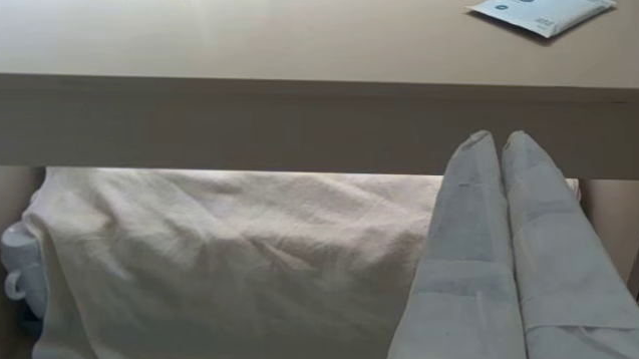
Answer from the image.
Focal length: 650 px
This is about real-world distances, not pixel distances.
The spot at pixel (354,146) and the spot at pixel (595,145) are 22 centimeters apart.
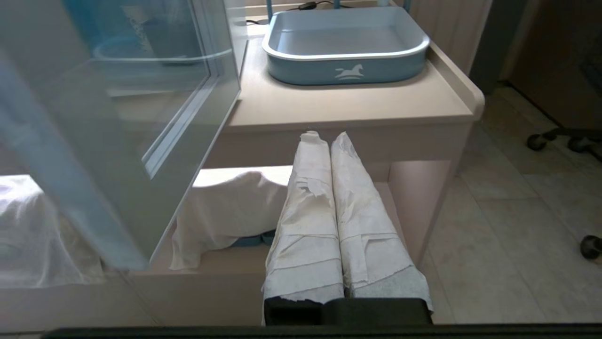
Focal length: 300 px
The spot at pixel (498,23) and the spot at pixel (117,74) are 245 centimeters apart.
